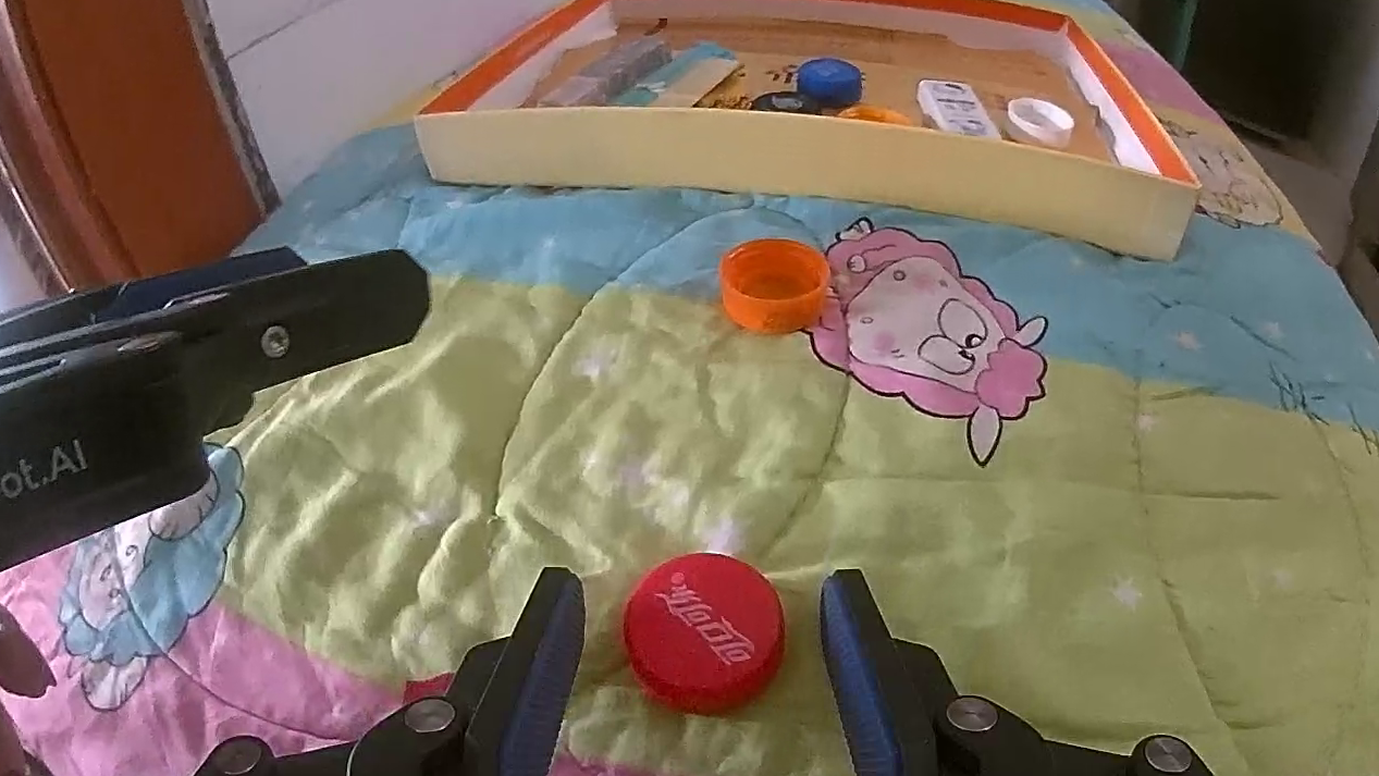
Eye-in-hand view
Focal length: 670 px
Q1. If the red cap near (704, 626) and the blue cap near (830, 81) were slid sideways until both sat on one line of sight from the camera, which would be hidden behind the other, the blue cap near (830, 81) or the red cap near (704, 626)?
(a) the blue cap
(b) the red cap
A1. (a)

Q2. Suppose both were swapped for identical balls at the same spots. Which ball would appear tinier, the orange cap near (776, 287) or the red cap near (704, 626)?
(a) the orange cap
(b) the red cap
A2. (a)

